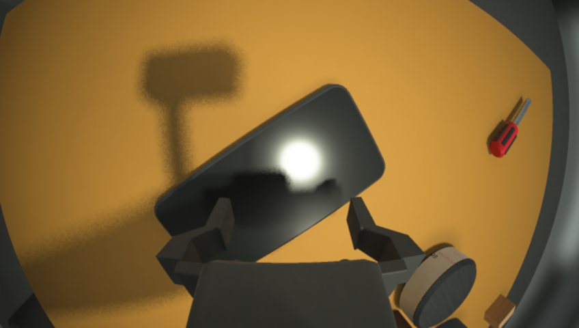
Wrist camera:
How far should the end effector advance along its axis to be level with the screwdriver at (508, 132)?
5.9 centimetres
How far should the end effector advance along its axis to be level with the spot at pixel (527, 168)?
7.7 centimetres
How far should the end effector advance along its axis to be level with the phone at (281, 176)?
2.0 centimetres
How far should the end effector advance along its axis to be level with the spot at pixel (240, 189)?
1.4 centimetres
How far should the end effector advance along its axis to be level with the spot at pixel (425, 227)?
2.7 centimetres
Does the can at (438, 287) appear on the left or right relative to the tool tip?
Right
